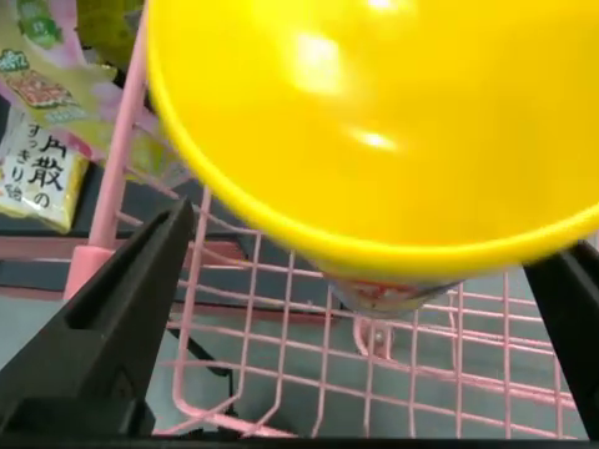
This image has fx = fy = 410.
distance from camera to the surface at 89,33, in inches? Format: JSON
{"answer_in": 14.1}
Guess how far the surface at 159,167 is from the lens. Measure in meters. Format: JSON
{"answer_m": 0.380}
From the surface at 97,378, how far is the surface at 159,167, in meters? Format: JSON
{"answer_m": 0.332}
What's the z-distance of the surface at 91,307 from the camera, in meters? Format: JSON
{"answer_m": 0.083}
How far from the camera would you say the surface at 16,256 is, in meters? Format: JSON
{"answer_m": 0.508}
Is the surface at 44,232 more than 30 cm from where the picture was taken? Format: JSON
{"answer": true}
